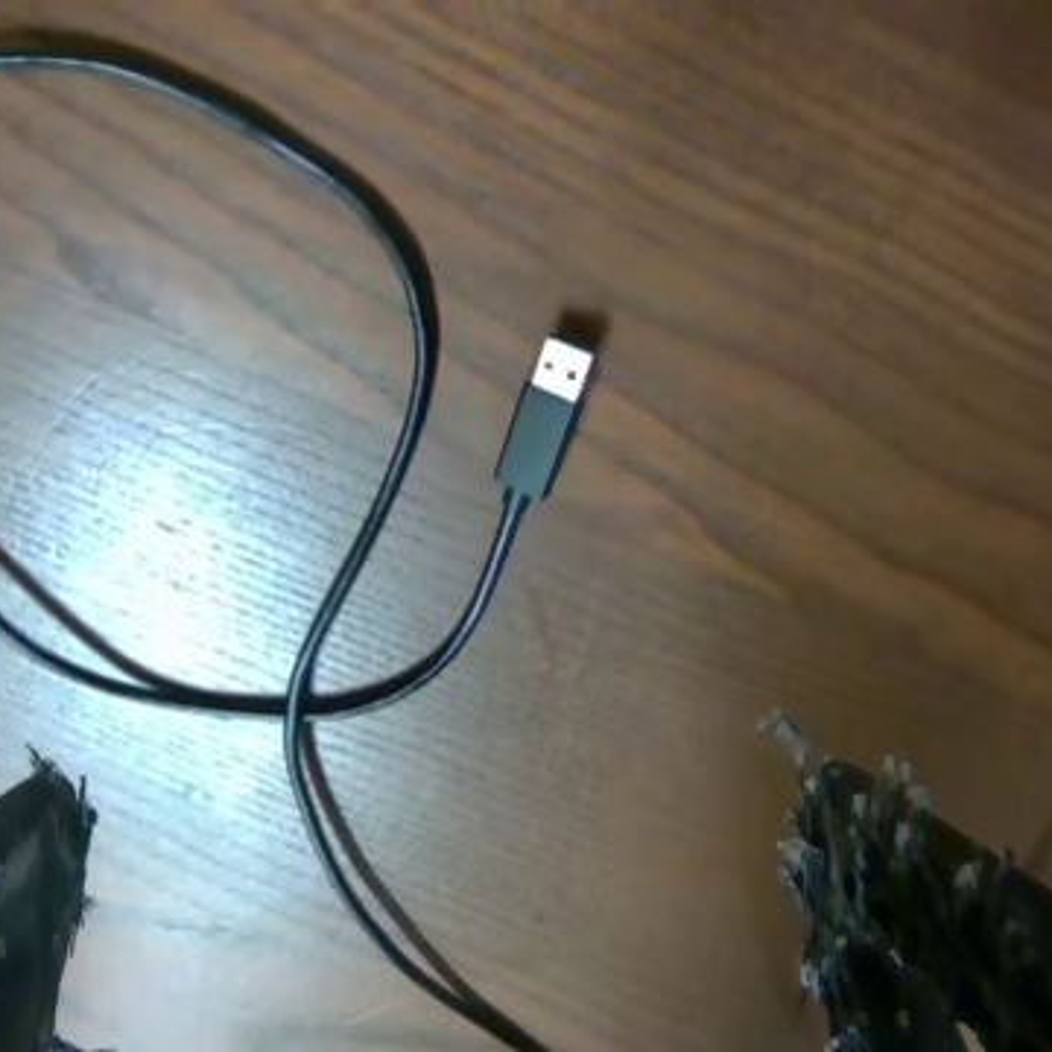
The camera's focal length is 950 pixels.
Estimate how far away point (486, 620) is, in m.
0.26
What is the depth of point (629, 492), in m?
0.25
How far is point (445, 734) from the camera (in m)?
0.28
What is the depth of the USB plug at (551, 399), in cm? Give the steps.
Actual span ≈ 4.0 cm
Opposite edges: (520, 494), (571, 342)
Span in the image = √((571 − 520)² + (494 − 342)²) = 160 px
Distance = focal length × actual span / span in the image = 950 × 4.0 / 160 = 23.8 cm
